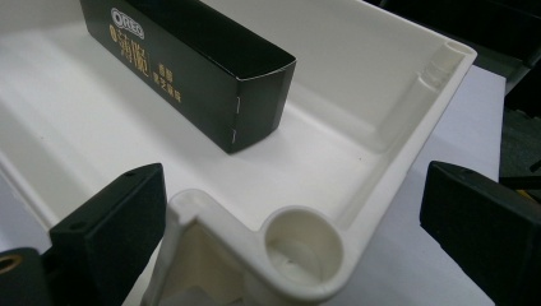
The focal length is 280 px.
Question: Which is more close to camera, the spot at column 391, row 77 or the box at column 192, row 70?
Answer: box at column 192, row 70

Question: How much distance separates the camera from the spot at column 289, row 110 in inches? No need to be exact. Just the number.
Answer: 9

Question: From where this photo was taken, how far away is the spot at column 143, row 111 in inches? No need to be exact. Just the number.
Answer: 8

